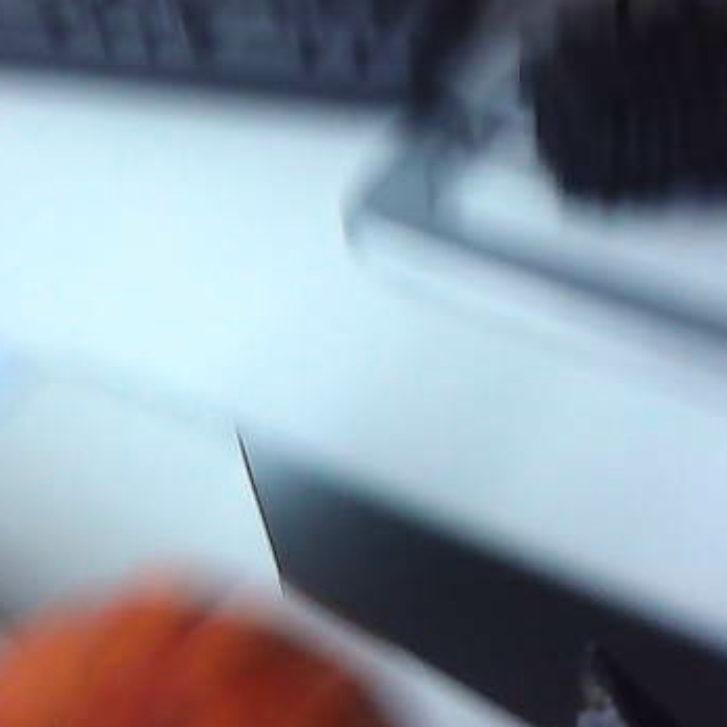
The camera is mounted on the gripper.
In the left-right direction, the dark keyboard at (346, 5) is displaced from the claw by 0.019 metres right.
The fingertips would come level with the dark keyboard at (346, 5) after a forward move of 0.279 metres.
